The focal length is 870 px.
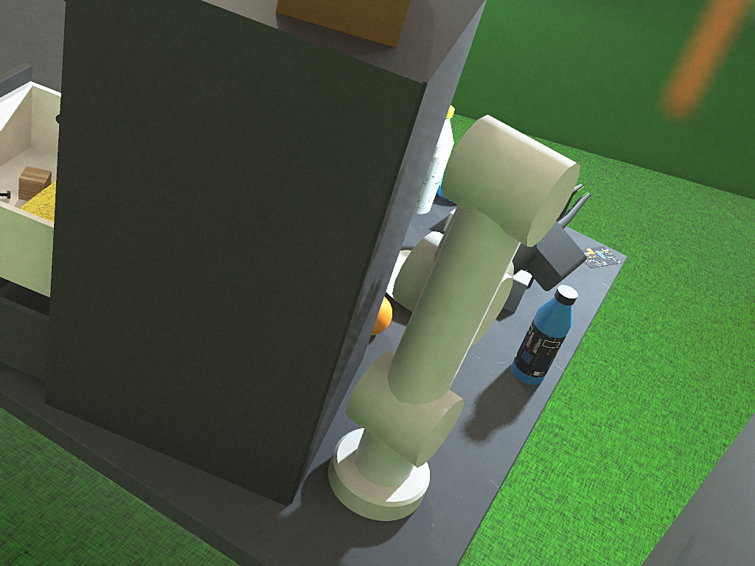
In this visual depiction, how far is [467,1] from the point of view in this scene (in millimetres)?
895

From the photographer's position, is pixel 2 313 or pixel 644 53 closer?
pixel 2 313

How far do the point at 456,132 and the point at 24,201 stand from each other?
10.488ft

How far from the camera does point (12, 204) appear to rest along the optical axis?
1072 mm

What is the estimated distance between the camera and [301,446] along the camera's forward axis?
37.32 inches

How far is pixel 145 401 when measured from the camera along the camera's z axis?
38.55 inches

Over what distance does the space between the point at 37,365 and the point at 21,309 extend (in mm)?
80

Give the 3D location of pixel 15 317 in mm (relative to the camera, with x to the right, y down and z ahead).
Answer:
(-417, 39, 997)

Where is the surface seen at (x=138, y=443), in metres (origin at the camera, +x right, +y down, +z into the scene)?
(-0.281, 0.189, 1.021)

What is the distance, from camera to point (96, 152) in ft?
2.682

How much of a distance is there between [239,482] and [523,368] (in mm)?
482

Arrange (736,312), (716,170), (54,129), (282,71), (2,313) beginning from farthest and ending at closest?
1. (716,170)
2. (736,312)
3. (54,129)
4. (2,313)
5. (282,71)

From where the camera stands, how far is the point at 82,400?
100.8 cm

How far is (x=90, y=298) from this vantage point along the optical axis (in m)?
0.919

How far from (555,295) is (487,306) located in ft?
1.171

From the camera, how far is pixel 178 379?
3.104 ft

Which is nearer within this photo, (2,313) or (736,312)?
(2,313)
